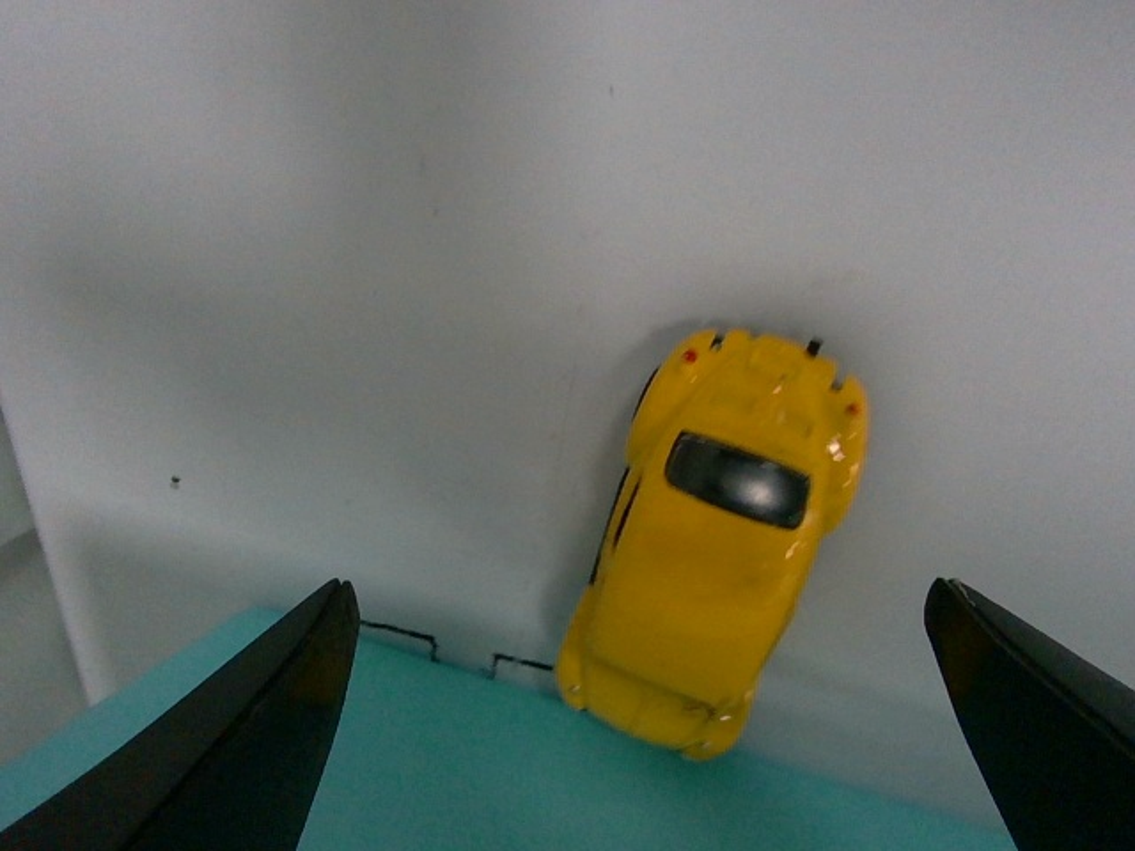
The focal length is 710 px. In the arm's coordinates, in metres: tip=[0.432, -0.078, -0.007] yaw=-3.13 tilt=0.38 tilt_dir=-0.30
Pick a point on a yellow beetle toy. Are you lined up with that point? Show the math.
Yellow beetle toy: pixel (719, 552)
Where the gripper would land: (672, 498)
Gap right in the picture ≈ 0.010 m
Gap up in the picture ≈ -0.007 m
Picture right, in the arm's axes = (cos(yaw), sin(yaw)) = (cos(-3.13), sin(-3.13)) = (-1.000, -0.012)
Picture up, in the arm's axes = (-sin(yaw), cos(yaw)) = (0.012, -1.000)
Move = gap right × picture right + gap up × picture up = 0.010 × (-1.000, -0.012) + (-0.007) × (0.012, -1.000) = (-0.010, 0.007) m
Target = tip + move = (0.432, -0.078) + (-0.010, 0.007) = (0.422, -0.071) m
Length of the move = √((-0.010)² + 0.007²) = 0.012 m
Lined up (within 0.02 m)? 0.012 < 0.02, so yes
